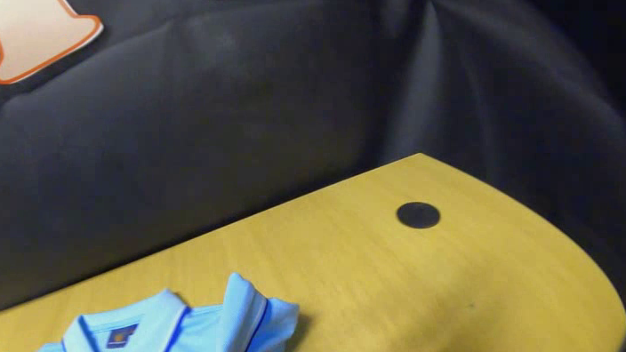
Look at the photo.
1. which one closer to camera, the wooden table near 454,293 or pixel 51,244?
The wooden table near 454,293.
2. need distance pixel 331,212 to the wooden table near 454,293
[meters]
0.200 meters.
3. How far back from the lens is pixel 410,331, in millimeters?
193 millimeters.
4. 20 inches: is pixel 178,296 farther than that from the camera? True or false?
False.
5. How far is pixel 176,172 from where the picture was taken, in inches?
12.9 inches.
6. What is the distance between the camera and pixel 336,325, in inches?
8.2 inches.
